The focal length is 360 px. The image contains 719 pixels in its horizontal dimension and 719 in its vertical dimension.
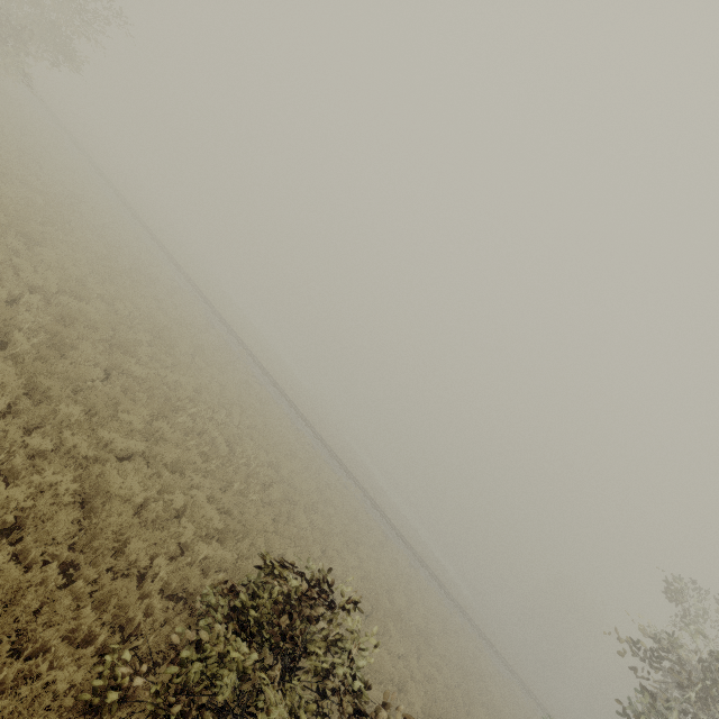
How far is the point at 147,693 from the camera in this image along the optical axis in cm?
473

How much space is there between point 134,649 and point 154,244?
96.9 ft

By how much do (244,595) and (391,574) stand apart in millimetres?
18836

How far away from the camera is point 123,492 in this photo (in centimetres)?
672

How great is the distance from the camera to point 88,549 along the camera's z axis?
5762 mm

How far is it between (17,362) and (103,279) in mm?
9063

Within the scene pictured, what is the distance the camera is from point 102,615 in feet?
16.9

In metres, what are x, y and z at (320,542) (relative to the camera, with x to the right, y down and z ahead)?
(-1.62, 7.64, 15.05)

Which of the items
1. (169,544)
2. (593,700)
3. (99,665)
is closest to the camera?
(99,665)

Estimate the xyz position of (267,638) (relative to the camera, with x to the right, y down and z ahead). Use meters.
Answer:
(-1.18, 3.61, 4.65)

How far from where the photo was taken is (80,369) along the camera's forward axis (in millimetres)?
8141

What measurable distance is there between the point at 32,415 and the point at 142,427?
8.41ft

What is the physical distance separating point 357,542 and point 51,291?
16.9 metres

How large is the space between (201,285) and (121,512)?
32.2 m

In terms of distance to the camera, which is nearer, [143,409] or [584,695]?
[143,409]

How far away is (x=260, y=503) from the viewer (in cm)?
1212

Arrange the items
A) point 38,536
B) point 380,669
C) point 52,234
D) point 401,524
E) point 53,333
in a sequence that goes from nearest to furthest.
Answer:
point 38,536 → point 53,333 → point 380,669 → point 52,234 → point 401,524

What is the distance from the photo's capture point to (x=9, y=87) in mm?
24438

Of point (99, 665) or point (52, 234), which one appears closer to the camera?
point (99, 665)

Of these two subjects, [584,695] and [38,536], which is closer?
[38,536]

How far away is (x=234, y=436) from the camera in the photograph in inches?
564
